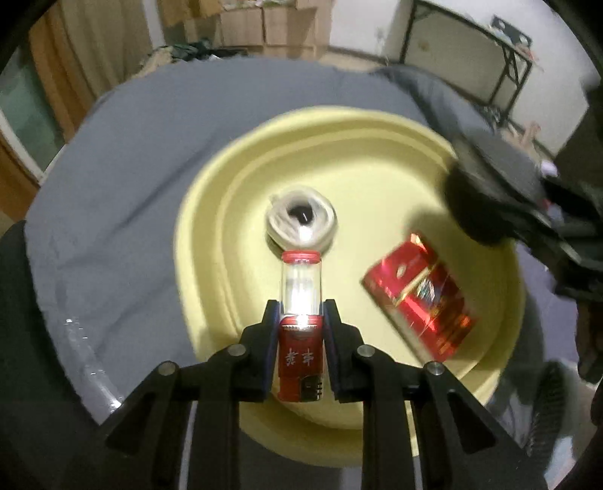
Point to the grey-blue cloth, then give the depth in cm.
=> (x=143, y=158), 19.8 cm
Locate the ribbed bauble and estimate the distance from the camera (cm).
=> ribbed bauble not found
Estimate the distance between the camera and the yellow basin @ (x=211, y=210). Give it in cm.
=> 14.9
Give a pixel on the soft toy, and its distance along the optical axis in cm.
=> soft toy not found
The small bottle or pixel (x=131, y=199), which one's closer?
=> small bottle
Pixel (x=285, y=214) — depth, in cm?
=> 14.6
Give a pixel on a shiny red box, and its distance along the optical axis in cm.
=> (x=418, y=297), 13.0 cm
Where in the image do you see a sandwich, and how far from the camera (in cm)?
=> not in the image
